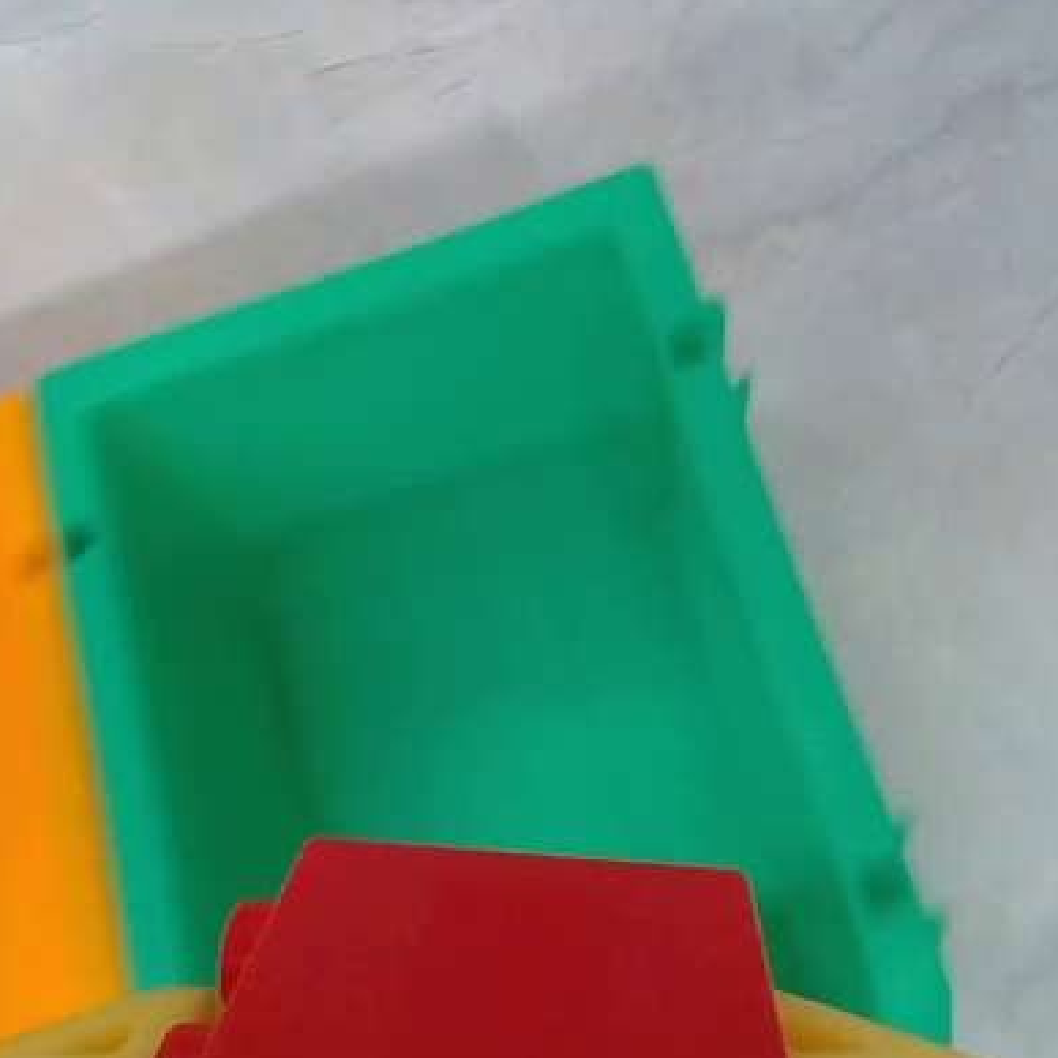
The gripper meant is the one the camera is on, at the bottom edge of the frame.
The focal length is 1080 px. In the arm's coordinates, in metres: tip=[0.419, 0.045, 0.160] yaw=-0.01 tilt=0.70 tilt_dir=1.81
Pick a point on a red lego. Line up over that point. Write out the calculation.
Red lego: pixel (484, 1051)
Going straight down, the gripper lands at: (459, 1048)
Error right in the picture ~ 0.009 m
Error up in the picture ~ 0.004 m
Picture right, in the arm's axes = (cos(yaw), sin(yaw)) = (cos(-0.01), sin(-0.01)) = (1.000, -0.010)
Picture up, in the arm's axes = (-sin(yaw), cos(yaw)) = (0.010, 1.000)
Move = error right * picture right + error up * picture up = 0.009 * (1.000, -0.010) + 0.004 * (0.010, 1.000) = (0.009, 0.004) m
New position = tip + move = (0.419, 0.045) + (0.009, 0.004) = (0.428, 0.049) m
Length of the move = sqrt(0.009**2 + 0.004**2) = 0.010 m
Already lined up (within 0.02 m)? 0.010 < 0.02, so yes
